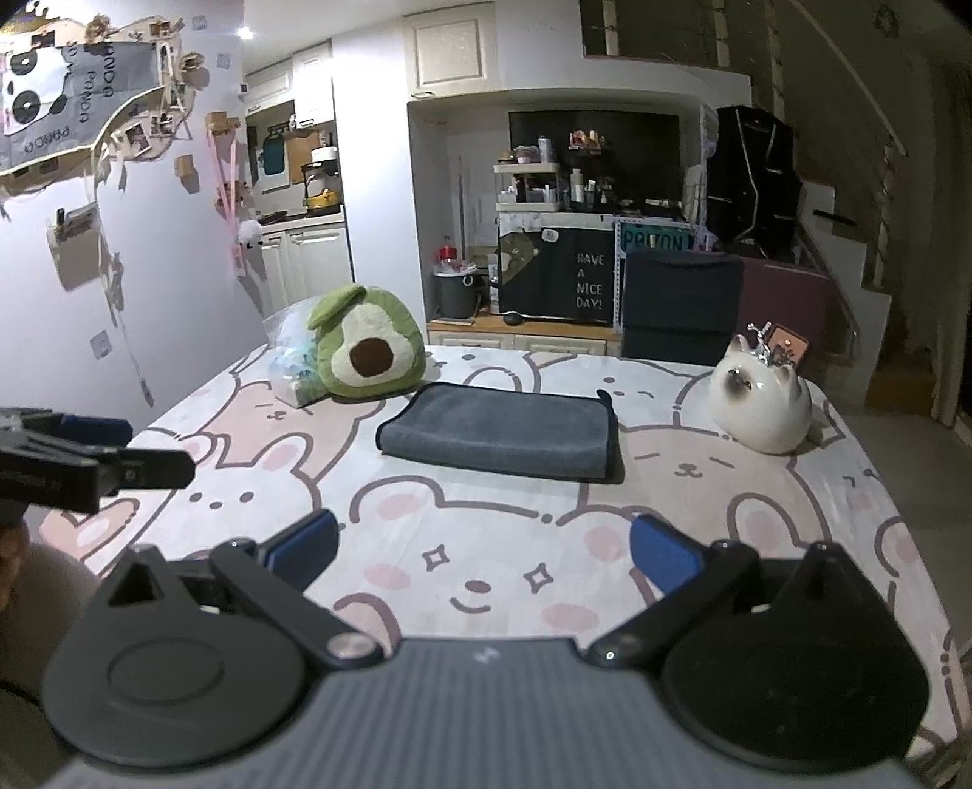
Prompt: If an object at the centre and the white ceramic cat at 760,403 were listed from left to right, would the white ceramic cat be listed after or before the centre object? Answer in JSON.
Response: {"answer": "after"}

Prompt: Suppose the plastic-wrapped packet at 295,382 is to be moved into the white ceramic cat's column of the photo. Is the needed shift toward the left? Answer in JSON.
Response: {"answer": "no"}

